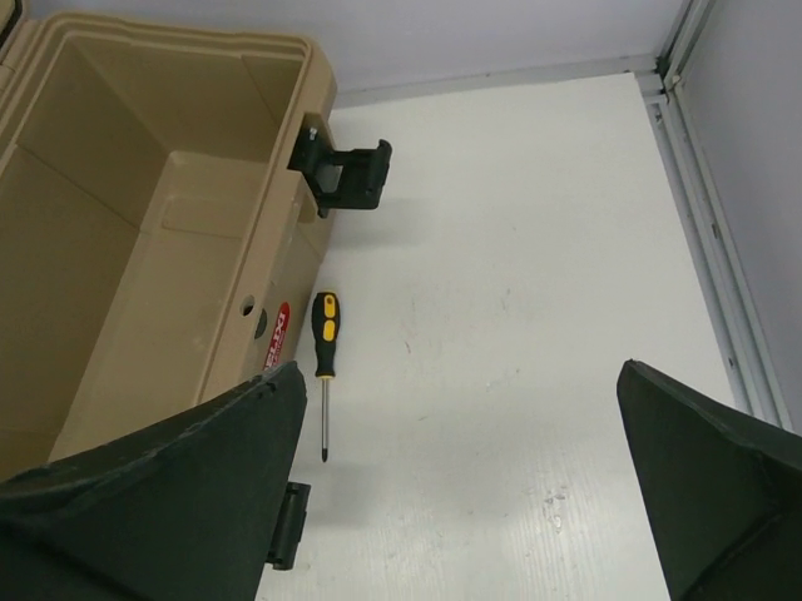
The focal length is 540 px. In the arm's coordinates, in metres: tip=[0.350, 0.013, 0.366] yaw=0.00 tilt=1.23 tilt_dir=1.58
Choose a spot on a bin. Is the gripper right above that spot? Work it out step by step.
Bin: pixel (248, 288)
Spot straight below the gripper: (473, 461)
Offset right in the picture ≈ -0.144 m
Offset up in the picture ≈ 0.097 m
Picture right, in the arm's axes = (cos(yaw), sin(yaw)) = (cos(0.00), sin(0.00)) = (1.000, 0.000)
Picture up, in the arm's axes = (-sin(yaw), cos(yaw)) = (0.000, 1.000)
Move = offset right · picture right + offset up · picture up = -0.144 · (1.000, 0.000) + 0.097 · (0.000, 1.000) = (-0.144, 0.097) m
Target = tip + move = (0.350, 0.013) + (-0.144, 0.097) = (0.206, 0.110) m
Length of the move = √((-0.144)² + 0.097²) = 0.174 m
Lined up (within 0.02 m)? 0.174 ≥ 0.02, so no
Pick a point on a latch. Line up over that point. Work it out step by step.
Latch: pixel (342, 175)
Spot straight below the gripper: (473, 461)
Offset right in the picture ≈ -0.100 m
Offset up in the picture ≈ 0.208 m
Picture right, in the arm's axes = (cos(yaw), sin(yaw)) = (cos(0.00), sin(0.00)) = (1.000, 0.000)
Picture up, in the arm's axes = (-sin(yaw), cos(yaw)) = (0.000, 1.000)
Move = offset right · picture right + offset up · picture up = -0.100 · (1.000, 0.000) + 0.208 · (0.000, 1.000) = (-0.100, 0.208) m
Target = tip + move = (0.350, 0.013) + (-0.100, 0.208) = (0.250, 0.221) m
Length of the move = √((-0.100)² + 0.208²) = 0.231 m
Lined up before the move (within 0.02 m)? 0.231 ≥ 0.02, so no
